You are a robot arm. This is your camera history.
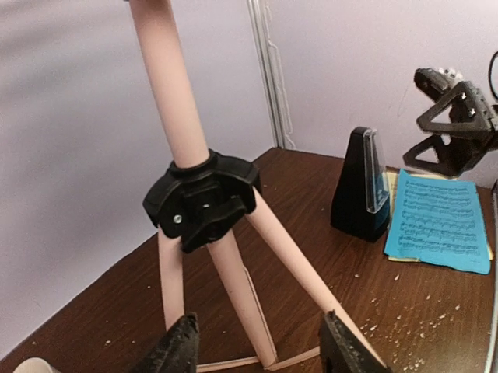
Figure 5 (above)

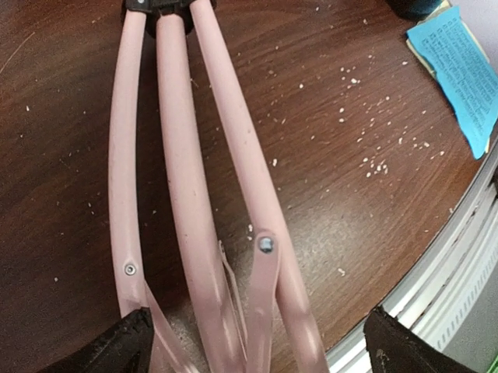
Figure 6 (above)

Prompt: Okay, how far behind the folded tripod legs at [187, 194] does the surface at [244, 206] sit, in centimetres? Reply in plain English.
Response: The camera's distance to the surface at [244, 206] is greater than its distance to the folded tripod legs at [187, 194] by 7.3 cm.

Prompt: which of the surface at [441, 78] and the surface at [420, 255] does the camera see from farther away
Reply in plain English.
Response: In this photo, of the surface at [441, 78] and the surface at [420, 255], the more distant one is the surface at [441, 78].

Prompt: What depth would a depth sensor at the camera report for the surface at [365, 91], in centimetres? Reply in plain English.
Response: The surface at [365, 91] appears at a camera distance of 22.5 cm.

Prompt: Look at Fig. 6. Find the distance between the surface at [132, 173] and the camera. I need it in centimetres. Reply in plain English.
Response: The distance from the camera to the surface at [132, 173] is 10.1 cm.

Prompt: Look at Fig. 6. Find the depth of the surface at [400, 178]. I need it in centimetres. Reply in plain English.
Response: Relative to the camera, the surface at [400, 178] sits at a depth of 22.6 cm.

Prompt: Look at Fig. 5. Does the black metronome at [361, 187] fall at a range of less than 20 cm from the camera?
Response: no

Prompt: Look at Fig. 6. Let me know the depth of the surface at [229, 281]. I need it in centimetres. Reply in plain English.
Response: The camera's distance to the surface at [229, 281] comes out to 17.0 cm.

